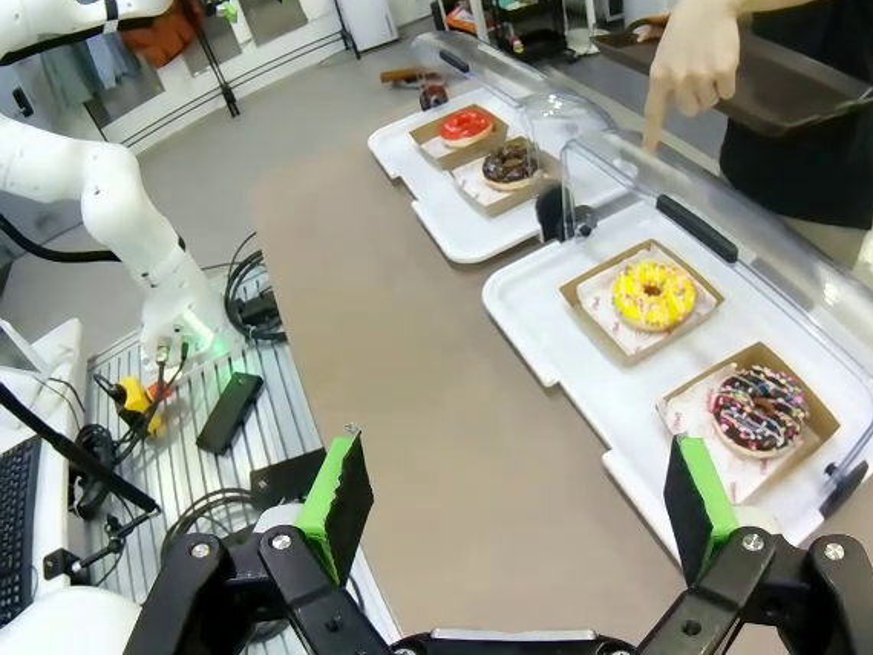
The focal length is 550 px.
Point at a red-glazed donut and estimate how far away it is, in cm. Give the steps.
Position in the image: (467, 126)
Edges: (441, 137), (489, 117)
Span in pixels = √((489 - 441)² + (137 - 117)²) = 52 px
Physical span ≈ 9.1 cm
Depth = focal length × physical span / span in pixels = 550 × 9.1 / 52 = 96.2 cm
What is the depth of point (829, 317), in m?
0.35
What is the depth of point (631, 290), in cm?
60.7
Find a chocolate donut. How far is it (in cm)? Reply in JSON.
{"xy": [760, 410], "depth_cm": 46.7}
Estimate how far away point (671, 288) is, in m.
0.59
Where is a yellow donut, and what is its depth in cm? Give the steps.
Position in the image: (654, 296)
Edges: (615, 288), (693, 305)
Span in pixels = √((693 - 615)² + (305 - 288)²) = 80 px
Physical span ≈ 9.0 cm
Depth = focal length × physical span / span in pixels = 550 × 9.0 / 80 = 61.9 cm
